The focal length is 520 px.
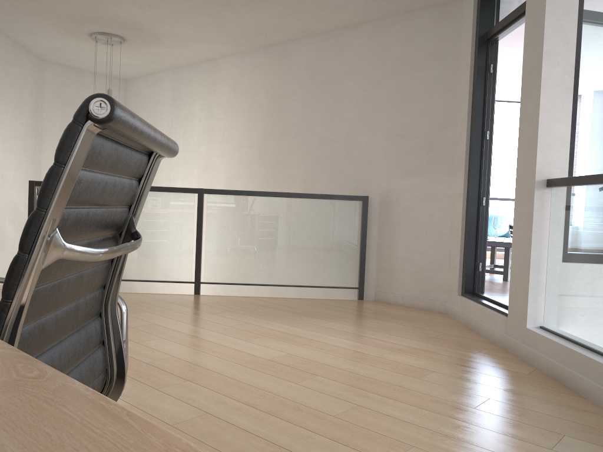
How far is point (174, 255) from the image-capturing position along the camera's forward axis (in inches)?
193

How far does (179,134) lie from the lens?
7.12 metres

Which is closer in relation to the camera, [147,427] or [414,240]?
[147,427]

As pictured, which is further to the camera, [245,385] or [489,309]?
[489,309]

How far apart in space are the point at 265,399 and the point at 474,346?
1712mm

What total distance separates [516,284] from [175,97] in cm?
539

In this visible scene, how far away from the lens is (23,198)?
666 cm

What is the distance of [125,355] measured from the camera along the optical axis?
1104 mm

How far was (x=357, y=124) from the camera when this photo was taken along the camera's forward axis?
204 inches

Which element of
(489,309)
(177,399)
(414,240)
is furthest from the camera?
(414,240)

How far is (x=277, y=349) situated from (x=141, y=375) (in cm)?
87

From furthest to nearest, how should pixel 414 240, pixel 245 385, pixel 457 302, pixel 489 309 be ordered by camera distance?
pixel 414 240, pixel 457 302, pixel 489 309, pixel 245 385

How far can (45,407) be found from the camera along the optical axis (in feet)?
0.93

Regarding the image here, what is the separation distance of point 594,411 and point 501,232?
21.5 feet

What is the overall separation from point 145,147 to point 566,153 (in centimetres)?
292

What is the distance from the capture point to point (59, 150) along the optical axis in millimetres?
628

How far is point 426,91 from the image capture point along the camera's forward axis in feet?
15.3

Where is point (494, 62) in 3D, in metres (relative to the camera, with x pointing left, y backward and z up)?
(-1.55, -4.18, 1.31)

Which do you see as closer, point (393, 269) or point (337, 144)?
point (393, 269)

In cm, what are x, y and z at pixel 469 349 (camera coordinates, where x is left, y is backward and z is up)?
(-108, -336, -79)

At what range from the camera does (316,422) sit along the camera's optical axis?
2103 millimetres

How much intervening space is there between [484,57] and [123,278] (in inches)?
145

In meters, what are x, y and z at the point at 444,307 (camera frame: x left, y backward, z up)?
(-1.25, -4.54, -0.71)
